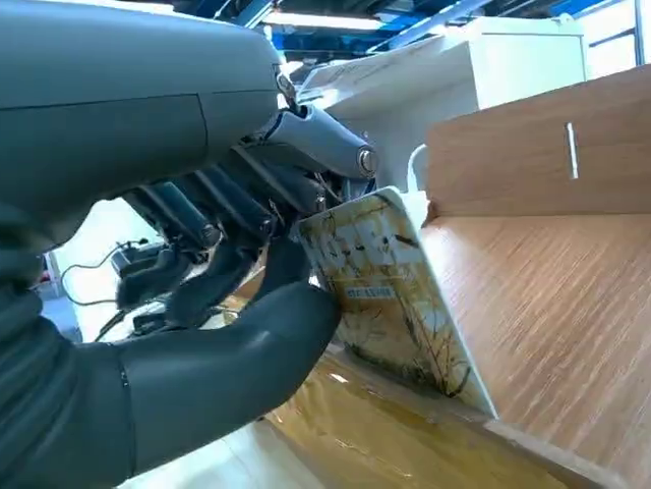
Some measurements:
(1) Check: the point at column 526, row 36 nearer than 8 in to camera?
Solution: nope
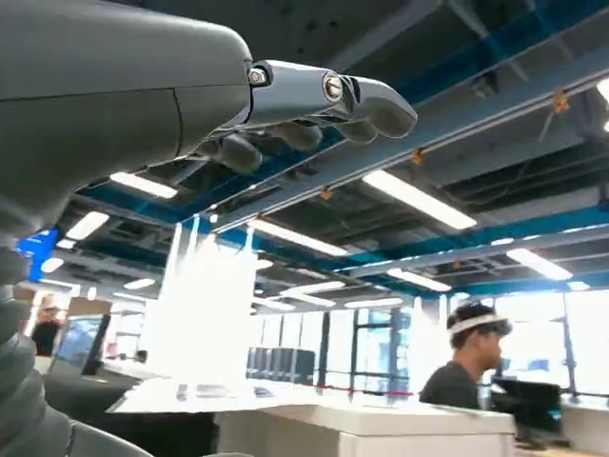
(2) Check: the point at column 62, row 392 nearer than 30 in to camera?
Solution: yep
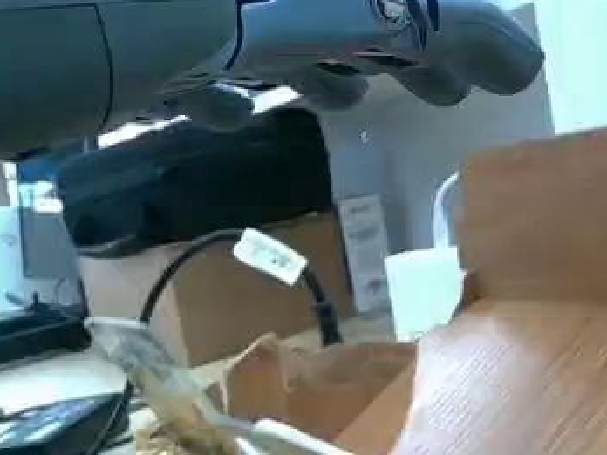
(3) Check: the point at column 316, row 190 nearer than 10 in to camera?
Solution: nope
